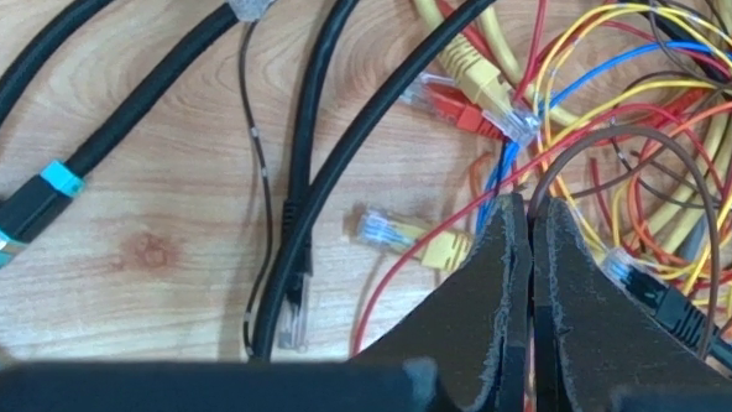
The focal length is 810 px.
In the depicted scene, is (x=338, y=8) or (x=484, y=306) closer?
(x=484, y=306)

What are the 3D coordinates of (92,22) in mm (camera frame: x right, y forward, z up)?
(-76, 242, 52)

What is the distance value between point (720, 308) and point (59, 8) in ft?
0.798

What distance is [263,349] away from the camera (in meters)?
0.236

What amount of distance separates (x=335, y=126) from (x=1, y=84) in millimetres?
90

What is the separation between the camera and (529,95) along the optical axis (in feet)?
0.892

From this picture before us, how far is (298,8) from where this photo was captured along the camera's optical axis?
0.848 feet

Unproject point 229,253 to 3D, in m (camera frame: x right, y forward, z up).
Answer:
(-0.038, 0.252, -0.013)

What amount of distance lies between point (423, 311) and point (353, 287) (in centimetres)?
16.9

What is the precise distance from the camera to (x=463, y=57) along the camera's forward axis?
0.249 m

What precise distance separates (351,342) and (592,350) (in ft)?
0.617

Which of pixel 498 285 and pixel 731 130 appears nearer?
pixel 498 285

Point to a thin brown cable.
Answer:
[699,157]

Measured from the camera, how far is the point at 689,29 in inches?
11.18

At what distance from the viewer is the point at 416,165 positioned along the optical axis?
269 mm

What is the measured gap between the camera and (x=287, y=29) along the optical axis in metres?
0.257

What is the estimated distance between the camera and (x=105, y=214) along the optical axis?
0.798 feet

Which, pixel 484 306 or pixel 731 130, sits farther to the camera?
pixel 731 130
